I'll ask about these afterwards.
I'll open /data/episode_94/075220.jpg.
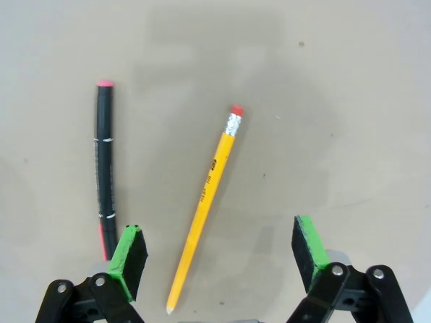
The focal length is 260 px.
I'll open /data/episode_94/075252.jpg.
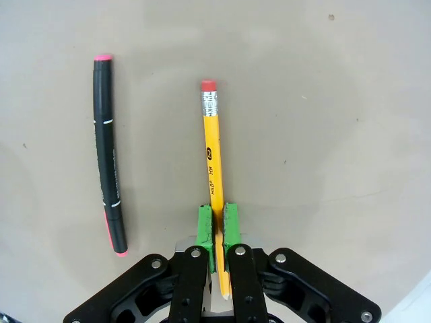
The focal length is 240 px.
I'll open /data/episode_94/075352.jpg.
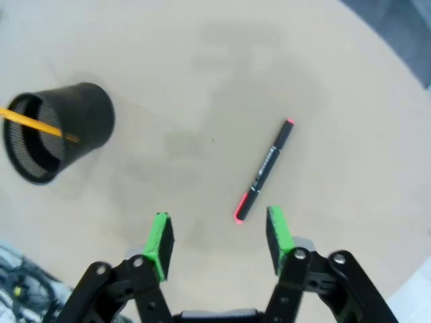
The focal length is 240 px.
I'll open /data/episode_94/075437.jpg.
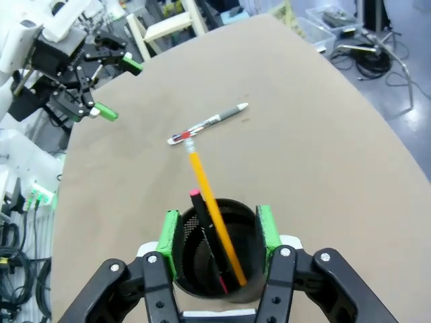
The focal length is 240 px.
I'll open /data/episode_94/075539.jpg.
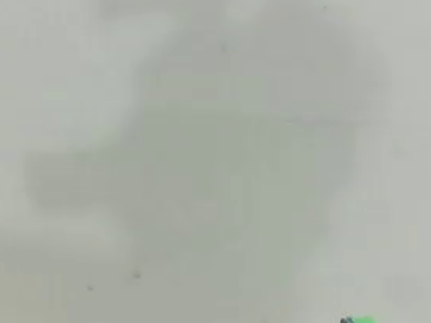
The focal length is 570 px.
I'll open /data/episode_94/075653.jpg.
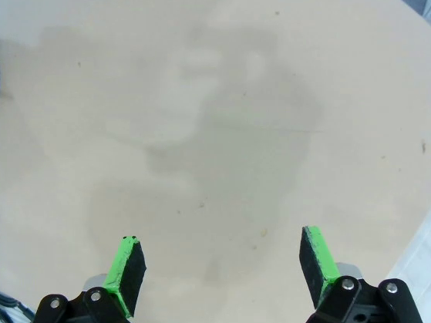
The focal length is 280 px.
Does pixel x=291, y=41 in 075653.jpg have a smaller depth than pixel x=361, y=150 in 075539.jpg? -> yes
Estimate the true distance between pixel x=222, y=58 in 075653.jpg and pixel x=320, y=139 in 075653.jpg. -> 12.8 centimeters
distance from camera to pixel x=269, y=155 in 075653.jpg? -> 28.0 centimeters
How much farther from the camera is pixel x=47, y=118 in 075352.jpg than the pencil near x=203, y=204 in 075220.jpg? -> 4.3 centimeters
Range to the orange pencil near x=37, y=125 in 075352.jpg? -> 17.7 centimeters
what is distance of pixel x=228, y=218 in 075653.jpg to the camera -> 30.1 centimeters
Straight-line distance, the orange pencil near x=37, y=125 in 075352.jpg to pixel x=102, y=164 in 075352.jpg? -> 10.3 centimeters
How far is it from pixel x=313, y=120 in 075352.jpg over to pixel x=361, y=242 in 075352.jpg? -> 20.1 centimeters
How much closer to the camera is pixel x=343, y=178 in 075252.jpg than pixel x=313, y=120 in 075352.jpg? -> 9.8 centimeters
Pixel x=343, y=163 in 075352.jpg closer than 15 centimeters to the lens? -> no
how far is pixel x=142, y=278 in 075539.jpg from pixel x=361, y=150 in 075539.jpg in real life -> 13.2 centimeters
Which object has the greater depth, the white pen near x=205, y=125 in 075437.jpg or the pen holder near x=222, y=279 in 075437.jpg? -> the white pen
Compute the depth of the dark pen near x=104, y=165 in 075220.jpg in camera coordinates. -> 15.0 centimeters
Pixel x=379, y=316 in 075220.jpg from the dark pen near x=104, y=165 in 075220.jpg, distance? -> 15.9 centimeters
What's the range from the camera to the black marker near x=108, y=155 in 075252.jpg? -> 12.3 centimeters
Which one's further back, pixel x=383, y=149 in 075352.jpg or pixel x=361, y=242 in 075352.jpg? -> pixel x=361, y=242 in 075352.jpg
